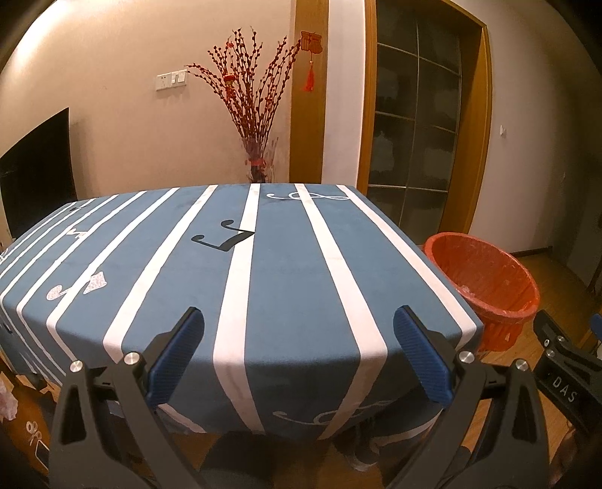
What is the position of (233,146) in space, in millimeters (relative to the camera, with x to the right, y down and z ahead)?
(-315, -476, 1003)

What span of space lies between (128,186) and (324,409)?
1340mm

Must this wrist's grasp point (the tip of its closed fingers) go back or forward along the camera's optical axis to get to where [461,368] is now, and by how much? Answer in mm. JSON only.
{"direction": "back", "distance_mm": 71}

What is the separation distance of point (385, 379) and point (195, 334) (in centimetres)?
20.1

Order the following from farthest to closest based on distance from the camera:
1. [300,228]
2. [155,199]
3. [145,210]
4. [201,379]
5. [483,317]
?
[155,199]
[145,210]
[300,228]
[483,317]
[201,379]

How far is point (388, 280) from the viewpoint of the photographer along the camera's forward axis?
28.8cm

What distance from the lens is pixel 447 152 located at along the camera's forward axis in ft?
4.67

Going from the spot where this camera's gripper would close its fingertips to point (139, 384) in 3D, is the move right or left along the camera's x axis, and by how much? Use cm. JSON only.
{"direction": "left", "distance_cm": 5.2}

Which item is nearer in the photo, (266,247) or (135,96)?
(266,247)

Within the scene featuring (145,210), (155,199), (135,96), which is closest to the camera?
(145,210)

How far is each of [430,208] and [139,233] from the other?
1.91 m

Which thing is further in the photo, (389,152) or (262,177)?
(389,152)

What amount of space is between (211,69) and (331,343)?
117.2 centimetres

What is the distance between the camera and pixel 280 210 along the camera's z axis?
48.8 cm

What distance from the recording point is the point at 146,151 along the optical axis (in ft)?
3.02

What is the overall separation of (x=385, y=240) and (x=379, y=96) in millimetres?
1291

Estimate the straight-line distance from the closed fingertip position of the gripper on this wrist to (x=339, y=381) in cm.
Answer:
12.1

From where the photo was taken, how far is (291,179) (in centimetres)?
111.0

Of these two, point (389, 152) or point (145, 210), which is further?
point (389, 152)

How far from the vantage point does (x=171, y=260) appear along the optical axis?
0.992 feet

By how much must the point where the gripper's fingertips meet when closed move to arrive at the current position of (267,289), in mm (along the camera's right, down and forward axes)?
(-37, 15, 134)

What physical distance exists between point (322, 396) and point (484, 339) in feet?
0.93

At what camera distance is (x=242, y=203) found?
1.704 feet

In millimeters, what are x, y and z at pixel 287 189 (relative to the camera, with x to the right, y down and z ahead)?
(-34, -158, 632)

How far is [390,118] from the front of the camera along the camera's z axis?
4.167ft

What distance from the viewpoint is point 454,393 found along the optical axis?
51 mm

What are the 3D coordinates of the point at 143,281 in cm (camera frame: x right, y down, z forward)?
(-20.5, 4.7, 25.3)
